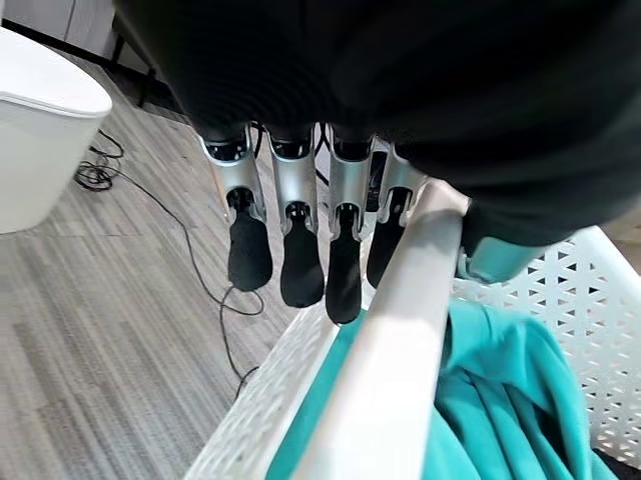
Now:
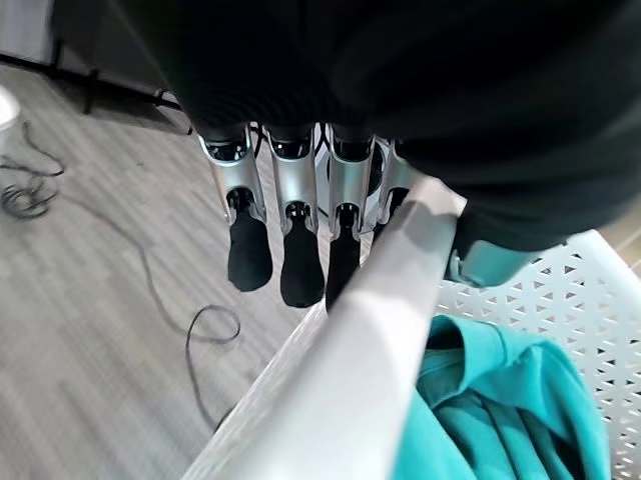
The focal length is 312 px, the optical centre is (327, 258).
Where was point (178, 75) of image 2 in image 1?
on the gripper
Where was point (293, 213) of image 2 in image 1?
on the gripper
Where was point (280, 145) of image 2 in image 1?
on the gripper
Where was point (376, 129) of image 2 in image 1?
on the gripper
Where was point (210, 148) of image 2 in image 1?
on the gripper
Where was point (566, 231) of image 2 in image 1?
on the gripper
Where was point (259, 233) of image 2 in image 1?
on the gripper
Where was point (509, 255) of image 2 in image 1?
on the gripper
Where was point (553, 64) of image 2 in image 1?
on the gripper
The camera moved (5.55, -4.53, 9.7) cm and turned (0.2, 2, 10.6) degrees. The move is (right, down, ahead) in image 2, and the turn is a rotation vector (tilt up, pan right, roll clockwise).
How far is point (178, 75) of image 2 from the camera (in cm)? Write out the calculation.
In image 1: it moves with the camera, so can't triangulate
Depth ≈ 6.4 cm
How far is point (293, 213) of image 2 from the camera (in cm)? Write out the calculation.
In image 1: it moves with the camera, so can't triangulate
Depth ≈ 12.4 cm
